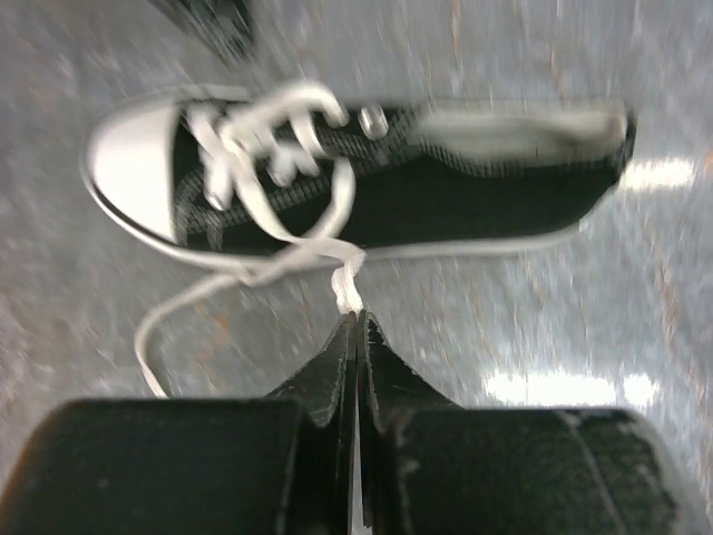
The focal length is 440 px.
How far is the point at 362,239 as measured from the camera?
210 mm

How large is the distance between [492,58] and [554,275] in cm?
12.1

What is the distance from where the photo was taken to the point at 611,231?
0.729ft

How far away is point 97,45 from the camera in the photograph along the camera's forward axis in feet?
0.871

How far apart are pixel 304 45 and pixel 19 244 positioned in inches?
8.43

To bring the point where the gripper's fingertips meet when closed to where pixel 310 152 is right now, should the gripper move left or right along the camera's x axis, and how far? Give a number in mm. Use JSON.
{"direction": "left", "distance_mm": 20}

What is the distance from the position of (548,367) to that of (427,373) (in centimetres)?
6.3

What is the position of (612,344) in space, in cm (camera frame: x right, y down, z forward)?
(12.7, 3.9, 22.1)

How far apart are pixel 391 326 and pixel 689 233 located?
158 millimetres

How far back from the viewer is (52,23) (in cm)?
27.0

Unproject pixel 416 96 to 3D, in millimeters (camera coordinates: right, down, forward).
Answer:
(29, -94, 238)

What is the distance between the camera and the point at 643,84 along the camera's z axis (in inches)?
8.74

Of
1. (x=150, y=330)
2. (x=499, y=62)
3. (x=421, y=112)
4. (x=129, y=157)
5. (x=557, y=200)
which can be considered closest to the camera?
(x=421, y=112)

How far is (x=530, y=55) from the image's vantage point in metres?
0.230

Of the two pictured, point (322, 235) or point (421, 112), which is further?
point (322, 235)

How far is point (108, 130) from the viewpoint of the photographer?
8.47 inches

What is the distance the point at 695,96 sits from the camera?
0.218 m

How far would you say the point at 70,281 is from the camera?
0.264 m

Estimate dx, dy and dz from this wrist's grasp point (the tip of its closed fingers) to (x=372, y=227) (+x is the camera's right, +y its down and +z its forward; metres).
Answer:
(0.006, -0.038, 0.058)

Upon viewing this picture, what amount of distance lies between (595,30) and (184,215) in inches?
9.10

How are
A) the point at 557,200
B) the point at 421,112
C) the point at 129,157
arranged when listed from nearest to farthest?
the point at 421,112
the point at 557,200
the point at 129,157

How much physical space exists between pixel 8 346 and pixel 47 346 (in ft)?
0.089

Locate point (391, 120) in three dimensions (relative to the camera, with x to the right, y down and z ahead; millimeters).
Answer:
(11, -56, 166)

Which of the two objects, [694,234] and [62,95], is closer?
[694,234]

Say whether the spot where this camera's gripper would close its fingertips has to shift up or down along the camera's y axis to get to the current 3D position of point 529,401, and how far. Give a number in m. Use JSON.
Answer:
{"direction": "down", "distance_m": 0.050}

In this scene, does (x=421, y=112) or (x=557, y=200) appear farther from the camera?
(x=557, y=200)

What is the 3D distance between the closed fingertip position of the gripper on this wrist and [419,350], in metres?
0.094
